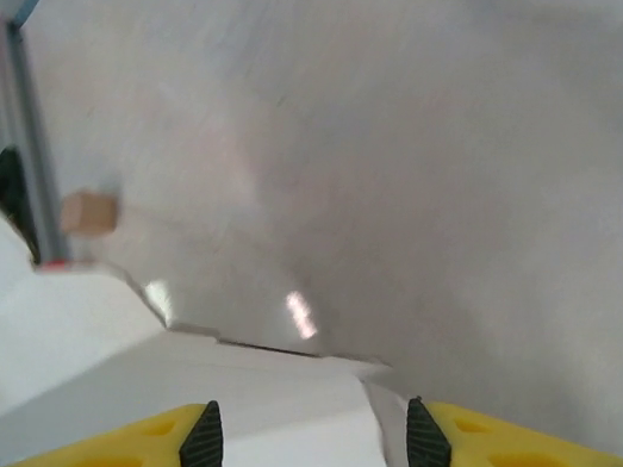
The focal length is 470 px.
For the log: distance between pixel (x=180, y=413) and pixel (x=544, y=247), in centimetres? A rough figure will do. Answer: Roughly 18 centimetres.
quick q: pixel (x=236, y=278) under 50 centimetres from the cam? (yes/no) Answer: Yes.
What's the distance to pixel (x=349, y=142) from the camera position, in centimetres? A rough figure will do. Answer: 27 centimetres.
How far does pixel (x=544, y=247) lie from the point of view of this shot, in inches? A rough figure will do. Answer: It's about 8 inches away.
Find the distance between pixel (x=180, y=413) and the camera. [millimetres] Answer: Its depth is about 81 millimetres.
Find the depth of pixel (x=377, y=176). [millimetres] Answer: It's about 259 millimetres away.
